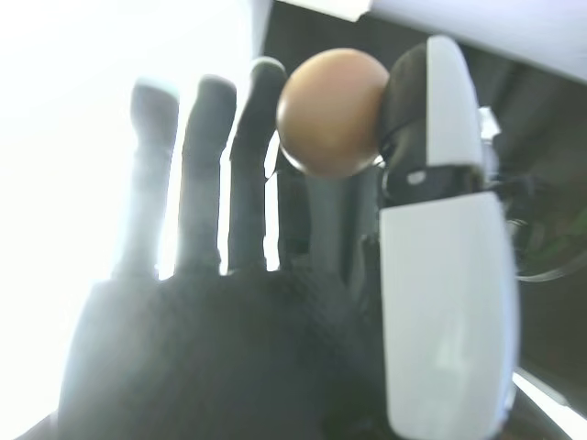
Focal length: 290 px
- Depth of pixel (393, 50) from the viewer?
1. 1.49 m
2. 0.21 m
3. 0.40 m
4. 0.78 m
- 4
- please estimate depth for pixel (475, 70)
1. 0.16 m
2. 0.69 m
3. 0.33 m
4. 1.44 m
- 2
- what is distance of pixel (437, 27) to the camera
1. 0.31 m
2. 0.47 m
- 2
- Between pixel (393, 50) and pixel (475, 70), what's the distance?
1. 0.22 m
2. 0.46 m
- 1
